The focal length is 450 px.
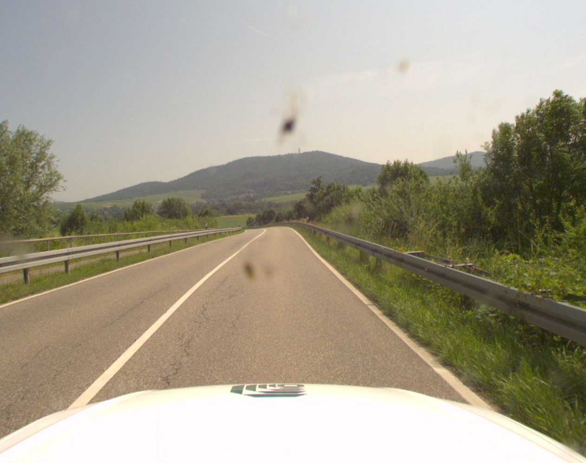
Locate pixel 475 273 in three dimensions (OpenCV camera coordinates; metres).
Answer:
(2.07, 0.47, 5.38)

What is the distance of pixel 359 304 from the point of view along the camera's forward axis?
7310 mm

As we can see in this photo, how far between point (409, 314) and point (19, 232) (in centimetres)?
2695

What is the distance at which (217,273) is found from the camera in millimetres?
11133

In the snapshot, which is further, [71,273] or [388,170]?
[388,170]

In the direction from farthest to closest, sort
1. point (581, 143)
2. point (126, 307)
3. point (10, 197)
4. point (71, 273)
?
point (10, 197), point (581, 143), point (71, 273), point (126, 307)

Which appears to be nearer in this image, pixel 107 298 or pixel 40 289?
pixel 107 298

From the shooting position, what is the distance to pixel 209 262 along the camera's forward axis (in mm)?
14306

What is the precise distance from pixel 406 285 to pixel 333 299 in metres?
1.25

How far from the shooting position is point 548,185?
1211 centimetres

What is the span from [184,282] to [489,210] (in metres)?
10.4

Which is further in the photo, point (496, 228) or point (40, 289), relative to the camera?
point (496, 228)

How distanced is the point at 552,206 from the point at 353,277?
8727 millimetres

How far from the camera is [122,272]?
1196 centimetres

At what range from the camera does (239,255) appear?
1668 centimetres

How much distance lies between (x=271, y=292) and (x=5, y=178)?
21471 mm

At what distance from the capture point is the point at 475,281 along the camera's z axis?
17.7ft

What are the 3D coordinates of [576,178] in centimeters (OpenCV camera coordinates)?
(731, -136, 1227)

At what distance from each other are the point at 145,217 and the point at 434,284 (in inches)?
1436

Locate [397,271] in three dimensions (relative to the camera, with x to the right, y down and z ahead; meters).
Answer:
(2.13, 0.81, 9.67)

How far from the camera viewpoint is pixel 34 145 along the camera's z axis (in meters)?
26.6

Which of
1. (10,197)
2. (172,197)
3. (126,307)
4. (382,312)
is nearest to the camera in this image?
(382,312)

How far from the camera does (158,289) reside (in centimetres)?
893
